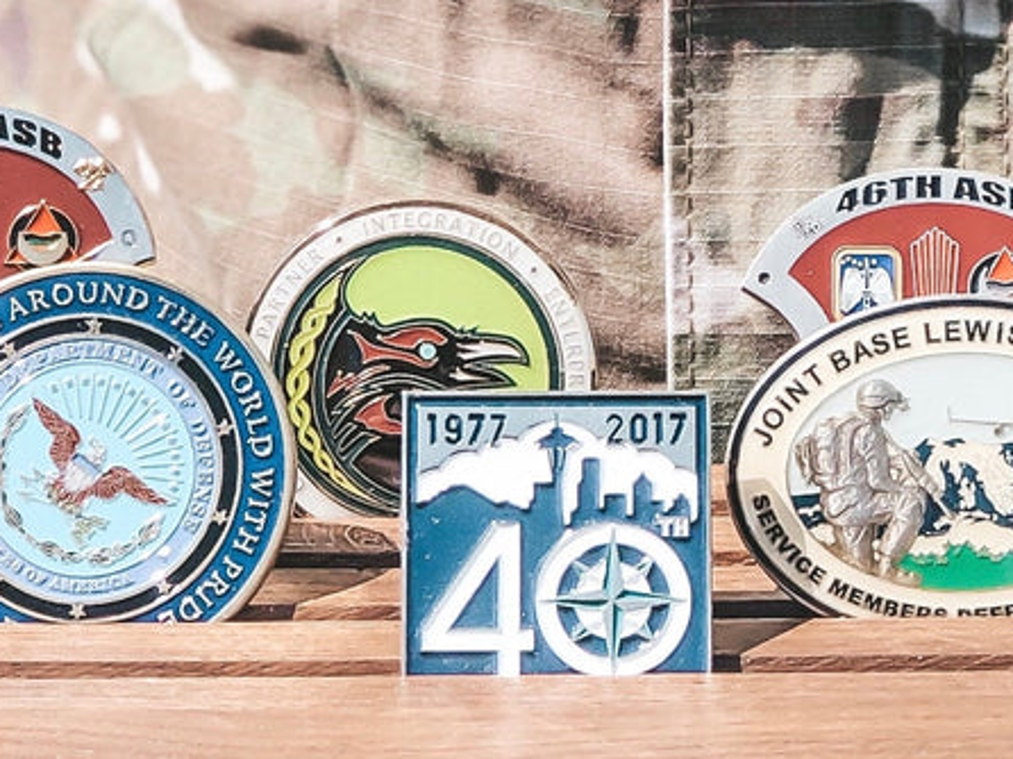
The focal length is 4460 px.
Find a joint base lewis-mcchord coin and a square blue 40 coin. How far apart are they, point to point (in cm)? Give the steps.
Joint base lewis-mcchord coin: at (964, 464), depth ≈ 55.2 cm
Square blue 40 coin: at (557, 537), depth ≈ 54.1 cm
Difference across the image ≈ 5.0 cm
Depth difference = 55.2 − 54.1 = 1.1 cm
Straight-line distance = √(difference across the image² + depth difference²) = √(5.0² + 1.1²) = 5.1 cm
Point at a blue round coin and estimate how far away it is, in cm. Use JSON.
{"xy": [85, 457], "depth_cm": 54.7}
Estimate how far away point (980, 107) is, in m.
0.617
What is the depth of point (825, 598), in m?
0.553
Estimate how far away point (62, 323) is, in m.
0.544
